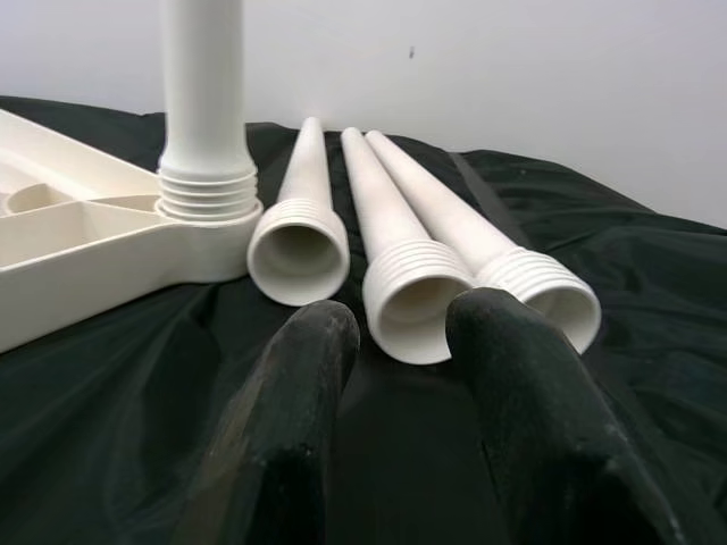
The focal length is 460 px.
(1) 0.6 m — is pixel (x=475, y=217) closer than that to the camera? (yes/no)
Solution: yes
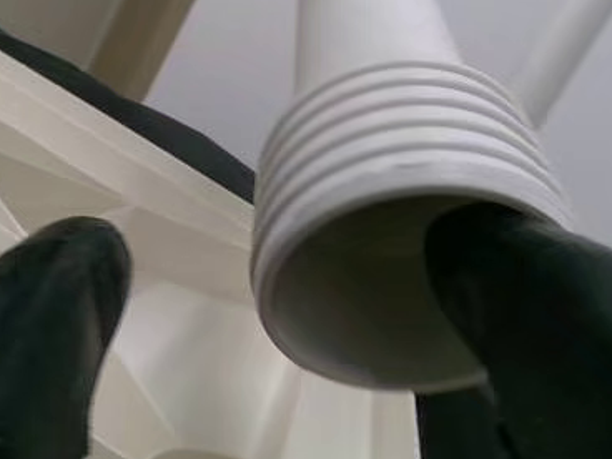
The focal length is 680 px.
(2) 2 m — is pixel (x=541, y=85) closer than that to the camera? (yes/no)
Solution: yes
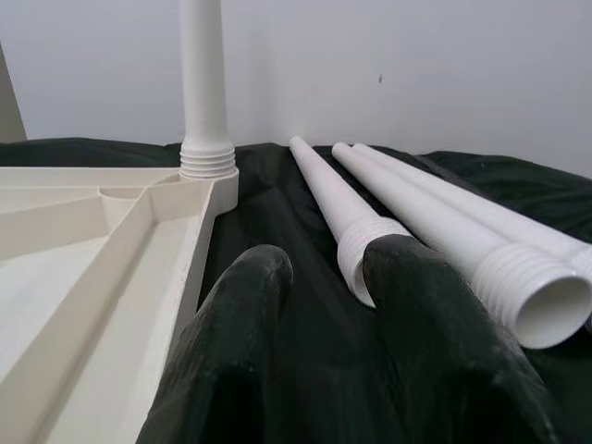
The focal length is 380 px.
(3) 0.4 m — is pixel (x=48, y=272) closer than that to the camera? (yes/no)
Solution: yes
